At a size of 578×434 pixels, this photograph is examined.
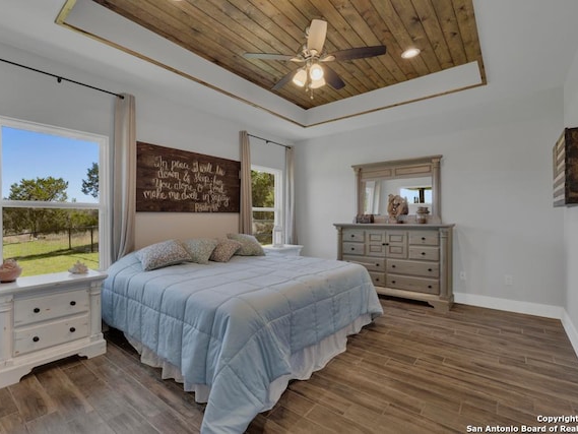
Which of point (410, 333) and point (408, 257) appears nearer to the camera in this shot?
point (410, 333)

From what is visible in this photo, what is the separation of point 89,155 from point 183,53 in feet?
4.72

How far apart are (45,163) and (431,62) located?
4.13m

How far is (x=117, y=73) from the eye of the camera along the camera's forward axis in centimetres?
303

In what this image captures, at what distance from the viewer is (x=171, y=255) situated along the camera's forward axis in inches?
115

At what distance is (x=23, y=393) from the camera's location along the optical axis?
197 cm

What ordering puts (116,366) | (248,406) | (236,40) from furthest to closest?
(236,40) → (116,366) → (248,406)

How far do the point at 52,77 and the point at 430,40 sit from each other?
359 centimetres

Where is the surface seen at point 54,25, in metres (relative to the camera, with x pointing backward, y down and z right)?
(-2.28, -1.48, -1.82)

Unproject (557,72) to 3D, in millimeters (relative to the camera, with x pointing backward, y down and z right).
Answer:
(-3160, -1464, 2716)

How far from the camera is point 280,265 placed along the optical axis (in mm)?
3116

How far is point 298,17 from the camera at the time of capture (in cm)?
258

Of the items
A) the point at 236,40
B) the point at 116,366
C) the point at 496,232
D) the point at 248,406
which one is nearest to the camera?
the point at 248,406

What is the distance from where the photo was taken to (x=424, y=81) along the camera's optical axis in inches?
148

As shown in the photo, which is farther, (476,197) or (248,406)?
(476,197)

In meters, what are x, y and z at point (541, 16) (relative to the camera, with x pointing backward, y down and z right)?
(-2.28, -1.47, 1.85)

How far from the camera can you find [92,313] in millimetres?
2509

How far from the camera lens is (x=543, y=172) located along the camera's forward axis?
3660mm

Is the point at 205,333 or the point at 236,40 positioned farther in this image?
the point at 236,40

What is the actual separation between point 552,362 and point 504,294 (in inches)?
59.0

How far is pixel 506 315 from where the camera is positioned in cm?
370

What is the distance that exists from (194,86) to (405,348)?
11.3ft

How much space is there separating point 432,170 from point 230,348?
12.6 ft
